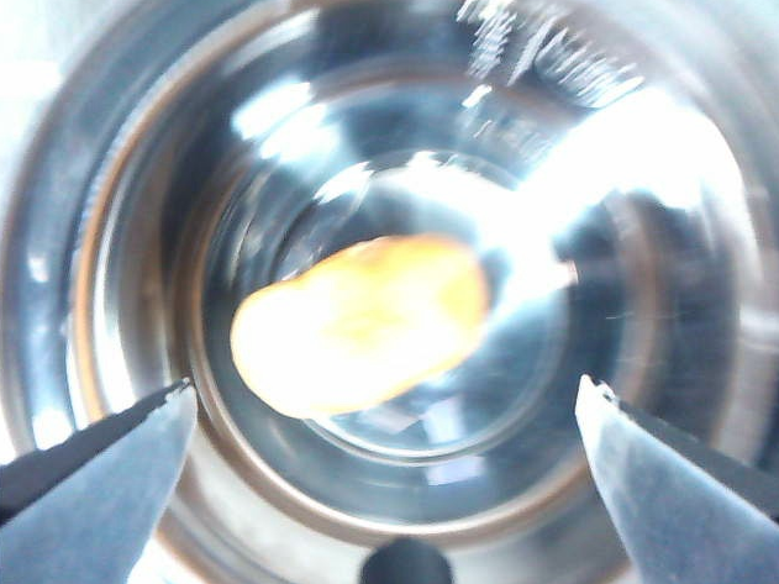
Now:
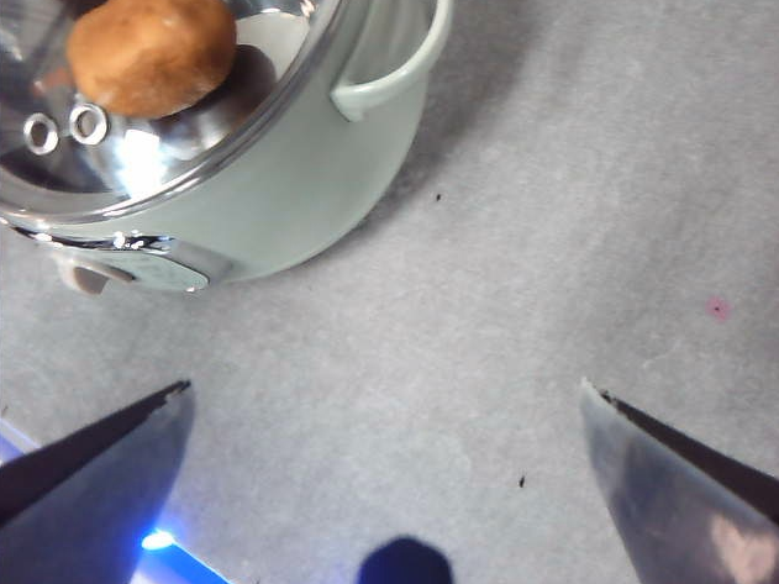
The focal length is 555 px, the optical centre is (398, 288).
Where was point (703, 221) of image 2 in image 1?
out of view
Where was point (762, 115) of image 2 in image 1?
out of view
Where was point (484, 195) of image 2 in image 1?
hidden
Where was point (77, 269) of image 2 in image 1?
out of view
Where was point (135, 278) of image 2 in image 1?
out of view
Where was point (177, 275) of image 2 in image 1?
out of view
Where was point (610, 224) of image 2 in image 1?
out of view
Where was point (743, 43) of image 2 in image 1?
out of view
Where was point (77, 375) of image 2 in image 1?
out of view
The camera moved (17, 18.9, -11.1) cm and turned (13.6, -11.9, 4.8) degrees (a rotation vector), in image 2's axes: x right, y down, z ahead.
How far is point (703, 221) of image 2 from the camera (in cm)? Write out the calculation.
Same point in image 1: out of view, so can't triangulate
Depth ≈ 29.5 cm
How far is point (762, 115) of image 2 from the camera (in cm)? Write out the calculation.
Same point in image 1: out of view, so can't triangulate
Depth ≈ 29.6 cm
